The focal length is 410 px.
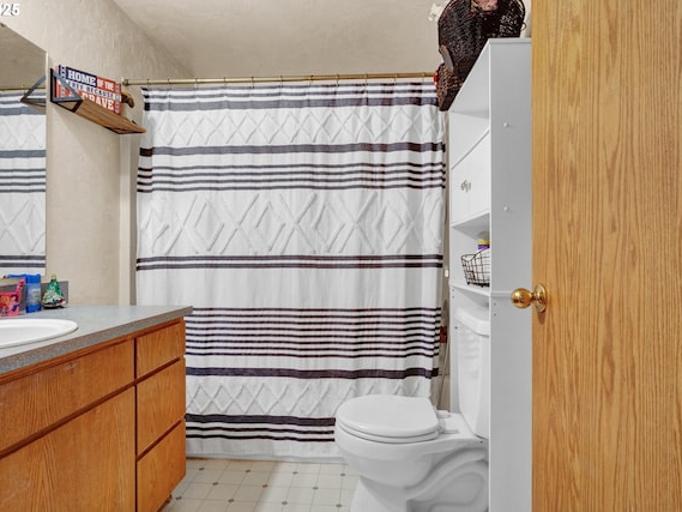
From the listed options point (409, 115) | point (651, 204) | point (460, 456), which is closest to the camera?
point (651, 204)

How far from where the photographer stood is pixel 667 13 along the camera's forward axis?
1.52 ft

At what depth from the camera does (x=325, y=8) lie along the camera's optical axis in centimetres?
215

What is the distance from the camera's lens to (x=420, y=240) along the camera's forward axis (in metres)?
2.20

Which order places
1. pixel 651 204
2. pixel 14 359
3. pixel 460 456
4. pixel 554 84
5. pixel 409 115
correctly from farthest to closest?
pixel 409 115, pixel 460 456, pixel 14 359, pixel 554 84, pixel 651 204

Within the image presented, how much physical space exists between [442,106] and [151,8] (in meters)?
1.61

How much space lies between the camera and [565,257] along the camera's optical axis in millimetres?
739

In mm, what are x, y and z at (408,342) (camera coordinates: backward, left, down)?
(-2194, -362, 463)

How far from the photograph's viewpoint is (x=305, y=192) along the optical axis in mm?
2233

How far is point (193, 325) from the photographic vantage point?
2282 mm

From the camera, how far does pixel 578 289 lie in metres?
0.68

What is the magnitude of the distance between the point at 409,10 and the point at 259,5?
0.78m

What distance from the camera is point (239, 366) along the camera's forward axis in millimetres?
2255

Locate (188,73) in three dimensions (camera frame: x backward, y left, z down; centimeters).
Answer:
(-286, 105, -126)

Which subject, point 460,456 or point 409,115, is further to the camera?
point 409,115

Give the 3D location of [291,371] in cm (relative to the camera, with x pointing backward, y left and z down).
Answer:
(-224, 27, 63)

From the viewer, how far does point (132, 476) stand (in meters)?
1.46

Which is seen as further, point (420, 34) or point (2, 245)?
point (420, 34)

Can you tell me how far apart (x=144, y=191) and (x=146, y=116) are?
16.3 inches

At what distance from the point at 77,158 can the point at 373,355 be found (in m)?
1.76

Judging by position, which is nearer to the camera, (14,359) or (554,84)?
(554,84)

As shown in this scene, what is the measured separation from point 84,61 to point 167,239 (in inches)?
36.9

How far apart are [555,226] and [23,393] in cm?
129
